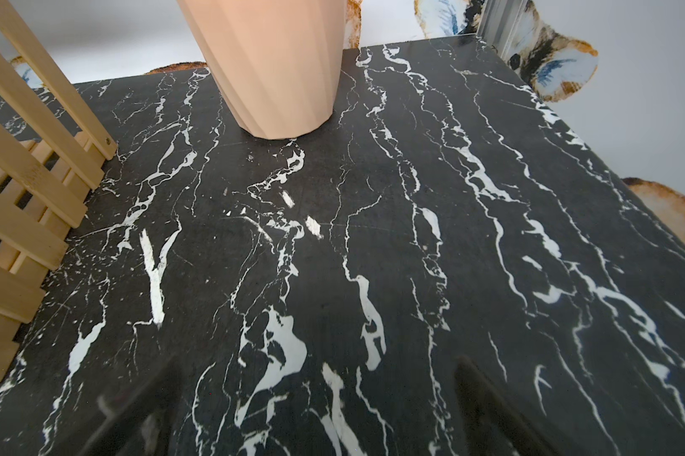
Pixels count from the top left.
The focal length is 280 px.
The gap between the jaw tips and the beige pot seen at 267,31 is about 7.5 inches.
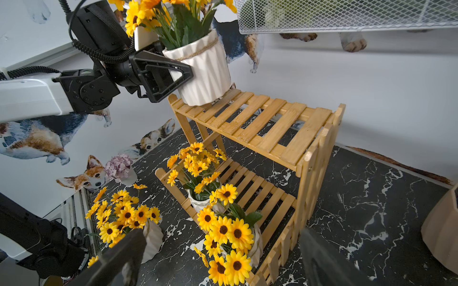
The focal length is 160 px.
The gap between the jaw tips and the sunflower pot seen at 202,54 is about 8.3 inches.
